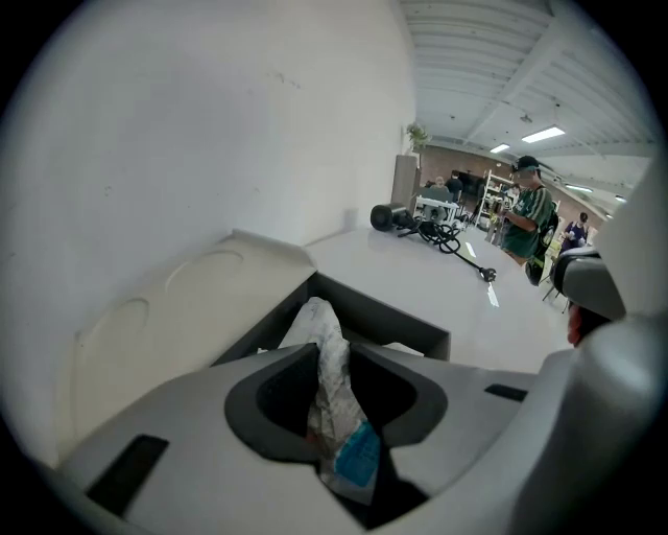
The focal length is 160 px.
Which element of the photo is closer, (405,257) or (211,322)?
(211,322)

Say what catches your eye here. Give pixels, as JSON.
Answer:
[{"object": "person", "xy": [527, 214]}, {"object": "blue label", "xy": [357, 456]}]

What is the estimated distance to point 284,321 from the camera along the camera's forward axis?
0.430ft

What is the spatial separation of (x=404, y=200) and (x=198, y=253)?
1113mm

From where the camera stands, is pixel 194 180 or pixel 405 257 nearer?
pixel 194 180

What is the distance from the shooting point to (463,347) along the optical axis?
0.426 ft

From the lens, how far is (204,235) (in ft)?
0.55

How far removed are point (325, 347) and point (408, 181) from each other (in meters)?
1.11

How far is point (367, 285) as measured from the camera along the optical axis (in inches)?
8.73

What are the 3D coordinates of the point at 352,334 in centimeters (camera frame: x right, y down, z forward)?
(2.2, 7.1, 15.9)

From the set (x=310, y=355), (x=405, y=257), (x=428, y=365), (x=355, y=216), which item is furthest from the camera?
(x=355, y=216)

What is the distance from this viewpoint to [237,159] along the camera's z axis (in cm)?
16.9

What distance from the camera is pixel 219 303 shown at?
0.10 meters

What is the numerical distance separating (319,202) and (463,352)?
0.37m

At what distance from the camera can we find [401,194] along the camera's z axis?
3.105 feet

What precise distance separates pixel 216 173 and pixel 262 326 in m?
0.19

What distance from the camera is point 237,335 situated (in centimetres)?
8.6

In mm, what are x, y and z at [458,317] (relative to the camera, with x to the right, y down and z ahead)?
(163, 64, 165)
